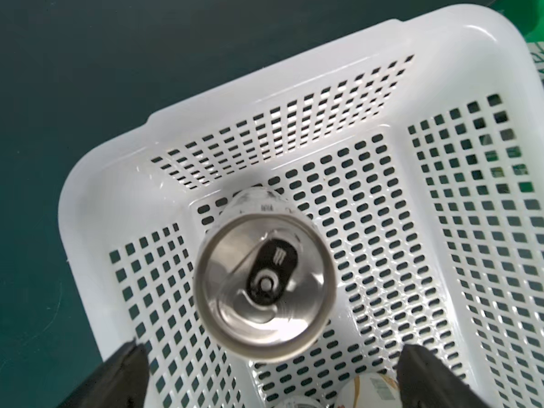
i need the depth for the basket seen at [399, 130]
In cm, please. ~25.3 centimetres
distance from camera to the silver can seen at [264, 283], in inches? ~4.6 inches
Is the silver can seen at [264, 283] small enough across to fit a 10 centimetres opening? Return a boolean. true
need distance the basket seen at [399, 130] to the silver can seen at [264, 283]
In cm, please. ~18.9 centimetres
